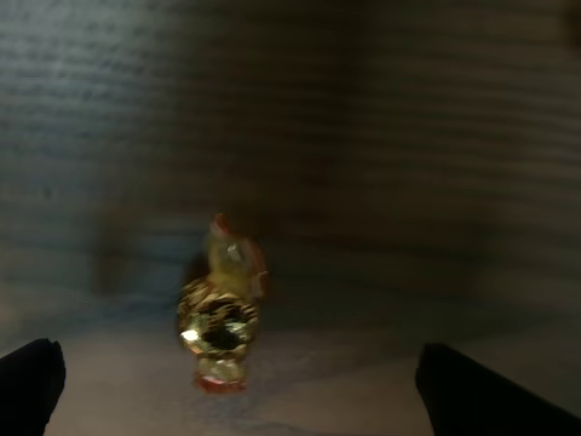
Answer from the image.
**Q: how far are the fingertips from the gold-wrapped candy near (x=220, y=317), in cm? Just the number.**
0.9

